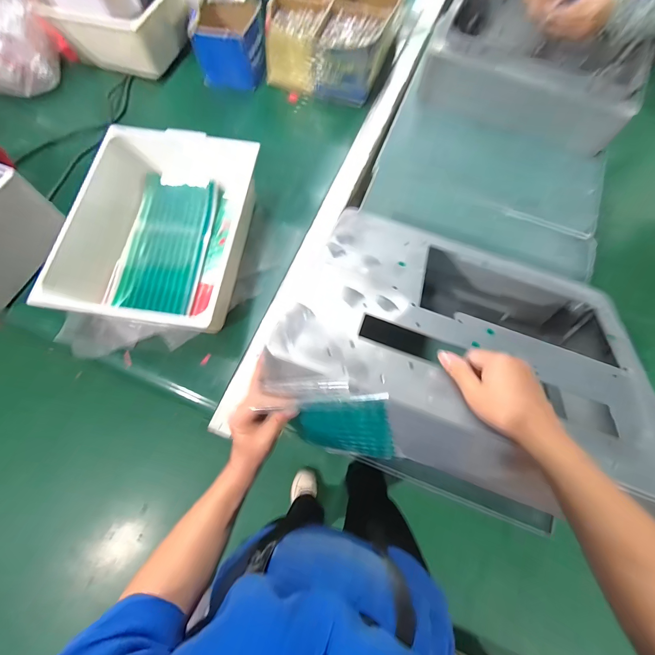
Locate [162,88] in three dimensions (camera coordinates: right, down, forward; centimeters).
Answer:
(-42.6, -61.6, 81.5)

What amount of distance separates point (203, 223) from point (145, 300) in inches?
7.60

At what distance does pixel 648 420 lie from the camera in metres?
0.360

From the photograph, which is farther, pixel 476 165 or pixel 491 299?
pixel 476 165

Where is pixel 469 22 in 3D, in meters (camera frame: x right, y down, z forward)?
(0.400, -0.860, 0.890)

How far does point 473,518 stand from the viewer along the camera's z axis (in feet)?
3.937

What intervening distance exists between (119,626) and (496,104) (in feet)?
3.636

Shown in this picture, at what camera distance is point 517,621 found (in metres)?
1.019

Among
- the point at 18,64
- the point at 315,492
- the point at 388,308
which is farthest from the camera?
the point at 315,492

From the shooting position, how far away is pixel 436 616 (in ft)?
1.316

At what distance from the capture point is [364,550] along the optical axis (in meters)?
0.441

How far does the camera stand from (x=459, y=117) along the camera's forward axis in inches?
31.19

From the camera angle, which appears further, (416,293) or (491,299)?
(491,299)

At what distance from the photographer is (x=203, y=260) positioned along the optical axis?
626 millimetres

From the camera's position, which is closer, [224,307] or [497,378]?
[497,378]

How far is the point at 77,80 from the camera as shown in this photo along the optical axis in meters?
0.824

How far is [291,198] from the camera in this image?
0.693 m

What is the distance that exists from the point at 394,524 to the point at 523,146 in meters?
0.900

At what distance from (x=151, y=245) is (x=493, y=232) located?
0.800 m

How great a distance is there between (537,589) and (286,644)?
121.5 cm

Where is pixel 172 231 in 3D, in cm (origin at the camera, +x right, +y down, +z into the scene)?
(-31.4, -19.5, 63.9)

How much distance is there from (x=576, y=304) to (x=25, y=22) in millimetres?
1263

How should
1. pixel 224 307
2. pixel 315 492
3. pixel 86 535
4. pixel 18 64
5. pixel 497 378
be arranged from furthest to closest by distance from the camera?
1. pixel 86 535
2. pixel 315 492
3. pixel 18 64
4. pixel 224 307
5. pixel 497 378
